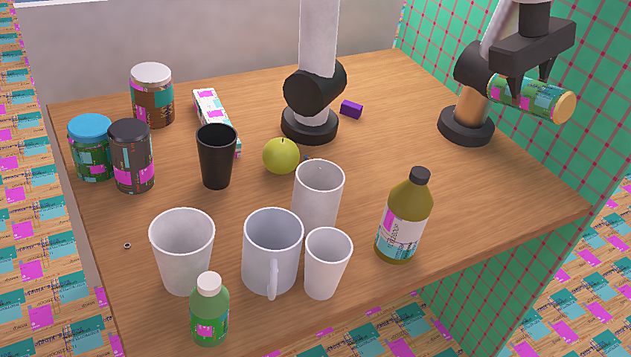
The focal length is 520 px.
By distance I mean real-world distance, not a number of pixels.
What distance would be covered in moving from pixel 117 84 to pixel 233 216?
48.3 centimetres

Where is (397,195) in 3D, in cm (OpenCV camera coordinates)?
(12.5, 2.7, 78.7)

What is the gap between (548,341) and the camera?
1595mm

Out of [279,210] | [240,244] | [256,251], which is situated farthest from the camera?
[240,244]

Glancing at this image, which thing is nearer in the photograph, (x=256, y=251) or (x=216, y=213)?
(x=256, y=251)

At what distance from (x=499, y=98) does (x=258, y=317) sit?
0.52 m

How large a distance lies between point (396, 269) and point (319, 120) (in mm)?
361

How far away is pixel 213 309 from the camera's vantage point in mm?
652

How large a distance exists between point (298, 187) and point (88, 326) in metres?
0.94

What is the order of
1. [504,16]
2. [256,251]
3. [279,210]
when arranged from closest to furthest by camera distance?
[256,251] < [279,210] < [504,16]

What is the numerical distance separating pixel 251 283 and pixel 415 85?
752 millimetres

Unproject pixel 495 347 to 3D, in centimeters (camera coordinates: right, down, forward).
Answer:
(49.0, 46.2, 140.7)

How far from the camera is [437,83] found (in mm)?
1333

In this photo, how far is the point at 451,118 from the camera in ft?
3.78

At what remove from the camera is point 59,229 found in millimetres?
1666

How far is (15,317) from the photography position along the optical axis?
142.1 centimetres

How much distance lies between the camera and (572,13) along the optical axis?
98.5cm

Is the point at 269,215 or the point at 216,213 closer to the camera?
the point at 269,215

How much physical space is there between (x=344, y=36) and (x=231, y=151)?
65.1 cm

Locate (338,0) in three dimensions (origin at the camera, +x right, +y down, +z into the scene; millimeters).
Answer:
(42, -317, 919)

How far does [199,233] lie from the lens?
29.98 inches

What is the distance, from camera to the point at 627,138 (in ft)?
3.12
